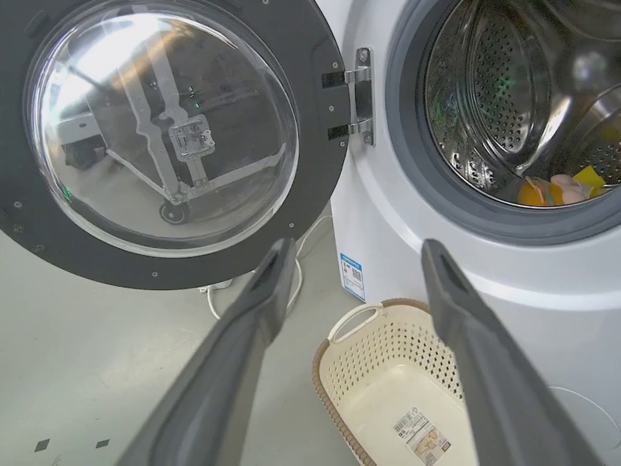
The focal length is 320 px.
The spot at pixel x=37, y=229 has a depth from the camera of 16 inches.
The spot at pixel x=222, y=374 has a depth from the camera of 3 inches.
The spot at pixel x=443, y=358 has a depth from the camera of 21 inches.
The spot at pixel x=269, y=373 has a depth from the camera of 26 inches.
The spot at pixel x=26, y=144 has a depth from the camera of 14 inches.
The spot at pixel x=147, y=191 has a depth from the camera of 16 inches.
